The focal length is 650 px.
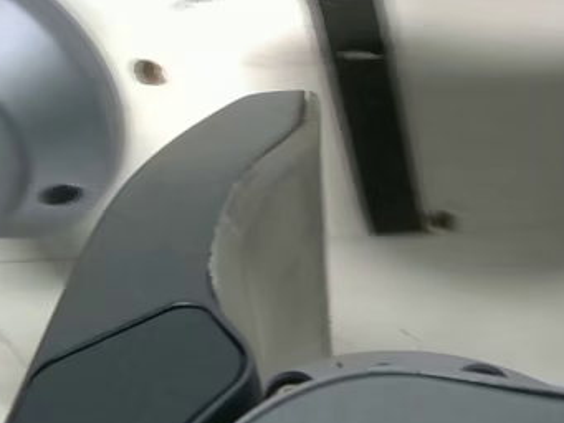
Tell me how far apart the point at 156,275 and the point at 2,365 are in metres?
0.271

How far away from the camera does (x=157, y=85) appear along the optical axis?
193 millimetres

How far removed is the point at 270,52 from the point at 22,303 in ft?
0.546

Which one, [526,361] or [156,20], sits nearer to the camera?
[156,20]

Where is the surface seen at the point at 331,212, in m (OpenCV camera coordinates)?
(0.017, 0.000, 0.217)

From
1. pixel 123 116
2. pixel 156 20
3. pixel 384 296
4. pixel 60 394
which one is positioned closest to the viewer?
pixel 60 394

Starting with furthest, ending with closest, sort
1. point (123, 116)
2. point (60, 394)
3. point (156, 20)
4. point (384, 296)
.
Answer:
point (384, 296) > point (123, 116) > point (156, 20) > point (60, 394)

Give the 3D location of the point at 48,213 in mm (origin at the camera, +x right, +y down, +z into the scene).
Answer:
(-75, 0, 212)

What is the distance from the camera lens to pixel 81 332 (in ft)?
0.245

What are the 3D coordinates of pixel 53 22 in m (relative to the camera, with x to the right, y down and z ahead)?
(-0.063, -0.052, 0.177)

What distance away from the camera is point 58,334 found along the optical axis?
75 mm

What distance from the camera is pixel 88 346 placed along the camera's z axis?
0.240ft

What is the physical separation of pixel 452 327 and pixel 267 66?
0.126 metres

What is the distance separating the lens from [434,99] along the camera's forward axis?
0.180m

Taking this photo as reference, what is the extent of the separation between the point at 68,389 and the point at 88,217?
0.172m

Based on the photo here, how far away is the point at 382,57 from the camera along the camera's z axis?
174 millimetres

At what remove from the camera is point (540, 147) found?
0.608 ft

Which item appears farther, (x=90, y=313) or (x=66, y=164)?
(x=66, y=164)

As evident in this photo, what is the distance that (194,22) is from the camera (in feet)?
0.580

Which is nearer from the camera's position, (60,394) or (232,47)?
(60,394)

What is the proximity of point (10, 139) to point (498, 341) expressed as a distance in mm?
184

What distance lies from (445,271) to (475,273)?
10mm

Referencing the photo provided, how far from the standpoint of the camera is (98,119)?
19.3cm
